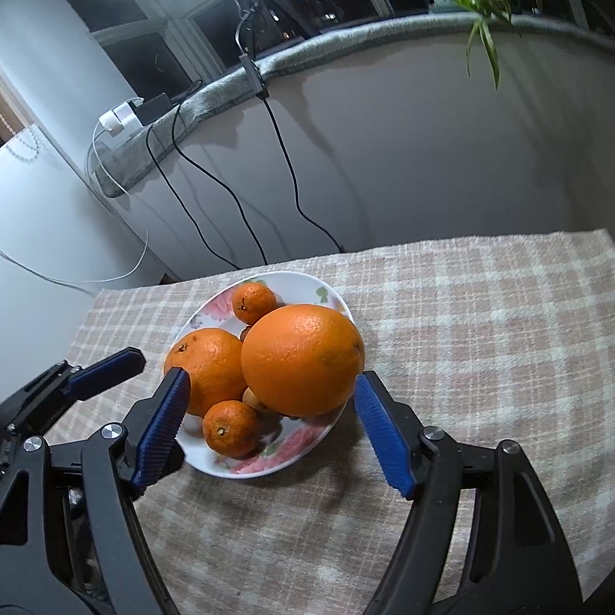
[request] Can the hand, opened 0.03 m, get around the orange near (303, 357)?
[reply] no
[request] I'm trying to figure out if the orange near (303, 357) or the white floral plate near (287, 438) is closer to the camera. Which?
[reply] The orange is nearer the lens.
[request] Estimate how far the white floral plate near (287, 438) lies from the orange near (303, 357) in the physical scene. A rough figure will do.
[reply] approx 0.07 m
